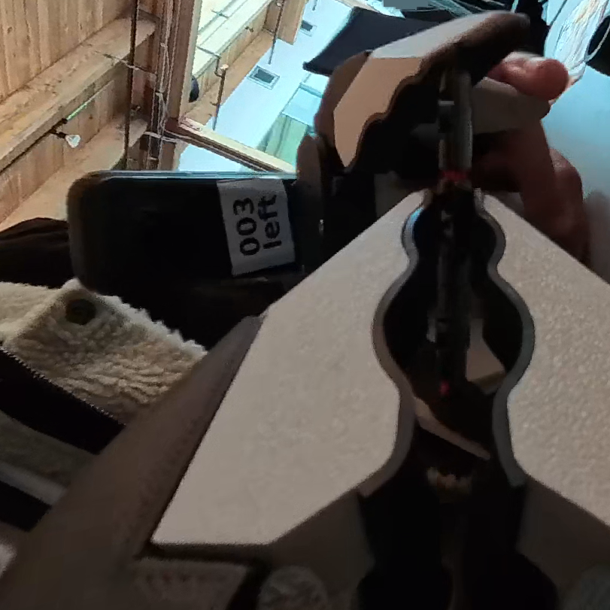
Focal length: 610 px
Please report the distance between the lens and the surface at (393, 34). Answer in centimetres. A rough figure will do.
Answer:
Around 127 centimetres.
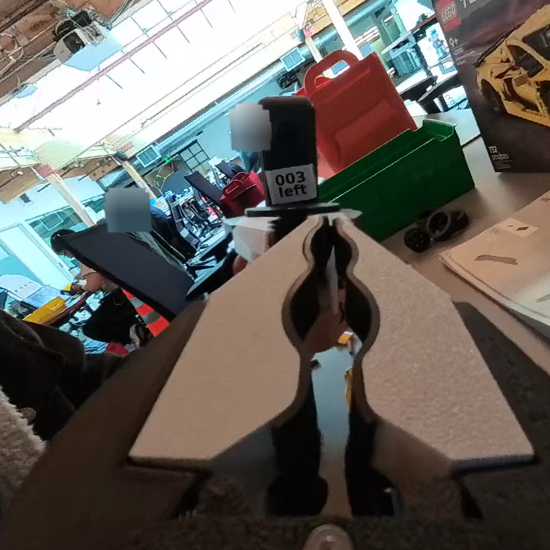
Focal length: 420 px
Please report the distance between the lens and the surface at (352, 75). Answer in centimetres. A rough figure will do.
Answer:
Around 110 centimetres.
